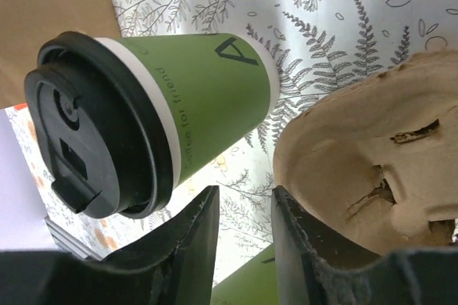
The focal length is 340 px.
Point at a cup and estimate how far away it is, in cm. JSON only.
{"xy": [144, 102], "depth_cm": 13.1}
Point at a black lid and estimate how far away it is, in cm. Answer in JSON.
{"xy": [101, 137], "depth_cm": 12.8}
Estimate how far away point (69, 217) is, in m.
0.644
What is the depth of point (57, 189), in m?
0.170
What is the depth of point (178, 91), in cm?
14.4
